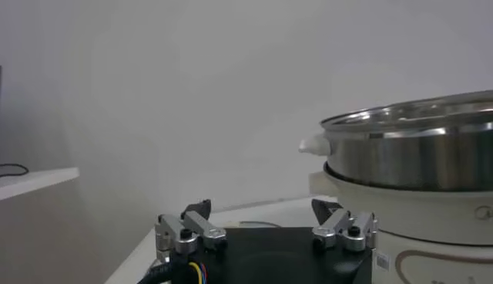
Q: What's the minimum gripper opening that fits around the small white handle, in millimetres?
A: 42mm
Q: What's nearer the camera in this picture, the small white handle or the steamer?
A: the steamer
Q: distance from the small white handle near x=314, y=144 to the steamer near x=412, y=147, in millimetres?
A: 131mm
